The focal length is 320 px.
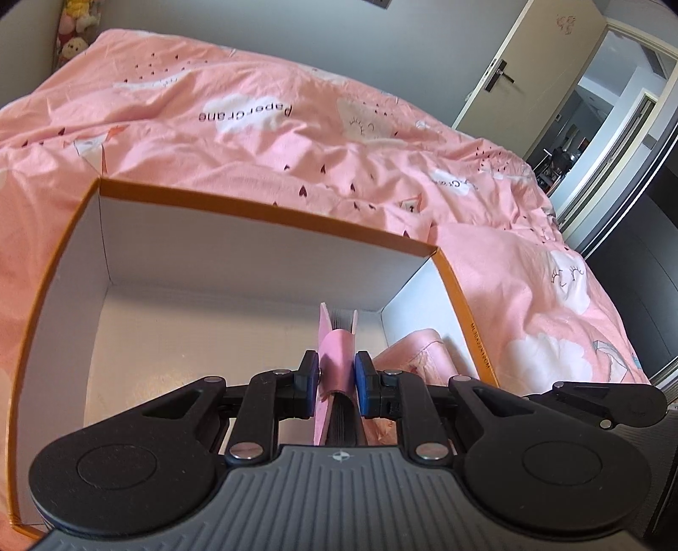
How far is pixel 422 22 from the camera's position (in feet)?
4.411

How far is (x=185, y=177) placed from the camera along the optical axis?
33.4 cm

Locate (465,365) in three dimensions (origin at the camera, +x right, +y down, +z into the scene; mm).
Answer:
(106, 69, 243)

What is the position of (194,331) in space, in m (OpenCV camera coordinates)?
(-0.127, 0.042, 0.253)

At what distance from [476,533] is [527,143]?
2.688 metres

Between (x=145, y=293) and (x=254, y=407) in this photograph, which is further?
(x=145, y=293)

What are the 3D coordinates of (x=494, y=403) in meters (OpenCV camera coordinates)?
(0.046, 0.035, 0.080)

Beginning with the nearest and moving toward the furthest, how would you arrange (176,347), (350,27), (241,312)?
(176,347) → (241,312) → (350,27)

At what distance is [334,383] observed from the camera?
139 millimetres

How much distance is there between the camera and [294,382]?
111mm

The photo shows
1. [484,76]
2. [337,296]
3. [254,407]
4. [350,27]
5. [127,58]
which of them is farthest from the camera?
[484,76]

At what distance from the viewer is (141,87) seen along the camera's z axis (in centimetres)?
44.6

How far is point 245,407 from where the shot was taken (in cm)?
8.0

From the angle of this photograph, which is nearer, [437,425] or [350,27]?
[437,425]

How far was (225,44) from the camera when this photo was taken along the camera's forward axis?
1.298 metres

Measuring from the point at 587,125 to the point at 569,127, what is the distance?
1.183 ft

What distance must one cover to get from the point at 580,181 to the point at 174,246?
3.632 metres

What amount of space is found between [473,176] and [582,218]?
4.867 ft

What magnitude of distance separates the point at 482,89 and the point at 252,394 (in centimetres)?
219.3

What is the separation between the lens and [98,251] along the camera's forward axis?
190mm

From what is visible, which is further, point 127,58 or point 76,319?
point 127,58

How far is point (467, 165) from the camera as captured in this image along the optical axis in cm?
93.3

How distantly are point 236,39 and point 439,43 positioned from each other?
1198 mm
